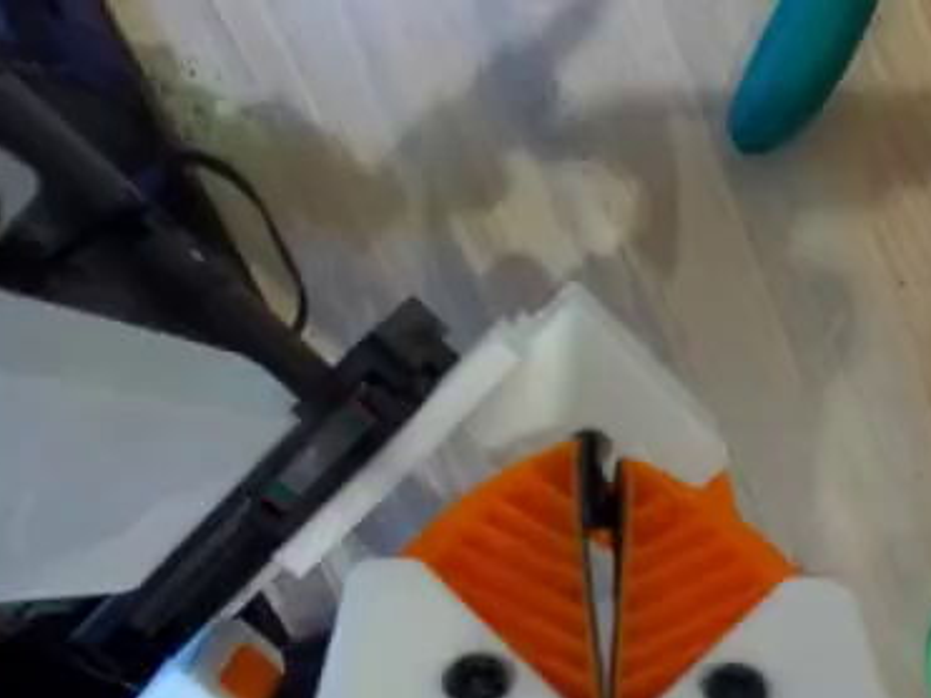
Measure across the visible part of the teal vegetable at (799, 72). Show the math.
True span ≈ 3.0 cm
Endpoints: (753, 51), (833, 87)
Apparent span = sqrt((833 - 753)^2 + (87 - 51)^2) = 88 px
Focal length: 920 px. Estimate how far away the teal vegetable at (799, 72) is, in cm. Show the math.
Distance from the camera = focal length * true span / apparent span = 920 * 3.0 / 88 = 31.4 cm
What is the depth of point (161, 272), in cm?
20.8
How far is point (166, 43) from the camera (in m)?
0.358
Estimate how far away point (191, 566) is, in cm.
20.4
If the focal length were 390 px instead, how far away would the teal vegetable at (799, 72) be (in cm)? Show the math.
Distance from the camera = focal length * true span / apparent span = 390 * 3.0 / 88 = 13.3 cm
